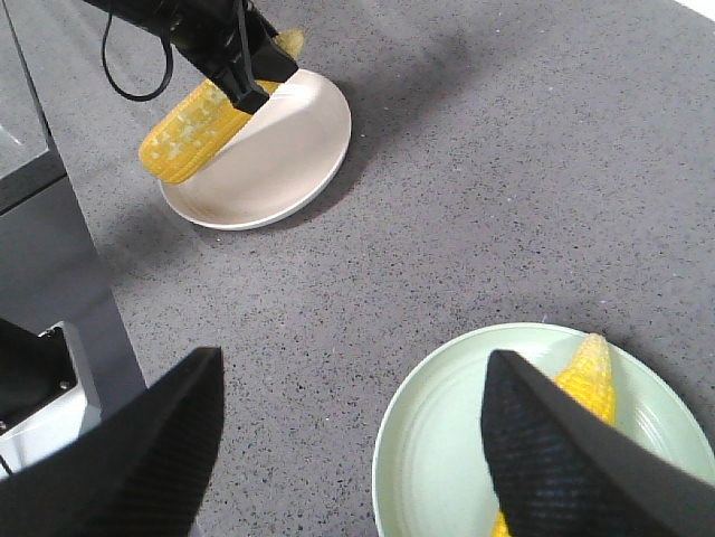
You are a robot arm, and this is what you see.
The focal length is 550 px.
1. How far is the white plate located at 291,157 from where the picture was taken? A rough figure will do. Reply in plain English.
The range from the camera to the white plate located at 291,157 is 51 cm.
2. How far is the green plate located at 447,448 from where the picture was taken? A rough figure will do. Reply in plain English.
The range from the camera to the green plate located at 447,448 is 35 cm.
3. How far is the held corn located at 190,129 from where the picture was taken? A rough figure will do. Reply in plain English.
The range from the camera to the held corn located at 190,129 is 49 cm.
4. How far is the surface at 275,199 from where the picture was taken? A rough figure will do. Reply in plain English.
The range from the camera to the surface at 275,199 is 49 cm.
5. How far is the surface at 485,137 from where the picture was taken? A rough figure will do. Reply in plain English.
The range from the camera to the surface at 485,137 is 48 cm.
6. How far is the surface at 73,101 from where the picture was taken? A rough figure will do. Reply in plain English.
The range from the camera to the surface at 73,101 is 65 cm.
